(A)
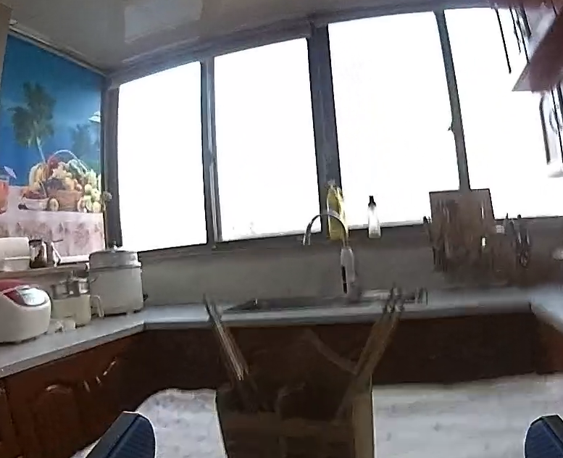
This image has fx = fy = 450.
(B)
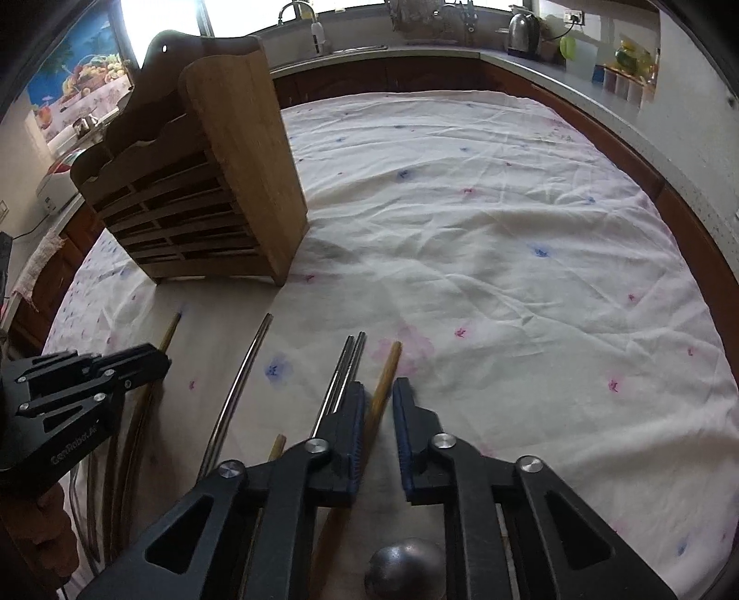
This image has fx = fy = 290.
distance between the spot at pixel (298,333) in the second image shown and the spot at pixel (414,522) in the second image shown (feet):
0.4
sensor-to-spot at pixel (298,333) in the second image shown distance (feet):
0.5
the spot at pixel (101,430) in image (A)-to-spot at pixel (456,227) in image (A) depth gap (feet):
1.2
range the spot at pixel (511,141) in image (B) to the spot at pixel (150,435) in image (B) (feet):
1.4
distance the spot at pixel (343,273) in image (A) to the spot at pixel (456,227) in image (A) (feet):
1.7
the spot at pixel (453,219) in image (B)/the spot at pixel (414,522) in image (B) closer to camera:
spot at pixel (414,522) in image (B)
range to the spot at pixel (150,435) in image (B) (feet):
0.4
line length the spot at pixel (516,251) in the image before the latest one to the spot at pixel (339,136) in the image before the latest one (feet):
3.5
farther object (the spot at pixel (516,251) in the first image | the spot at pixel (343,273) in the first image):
spot at pixel (343,273) in the first image
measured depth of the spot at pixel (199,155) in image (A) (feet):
8.2
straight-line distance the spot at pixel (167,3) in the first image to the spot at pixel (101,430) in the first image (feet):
6.4
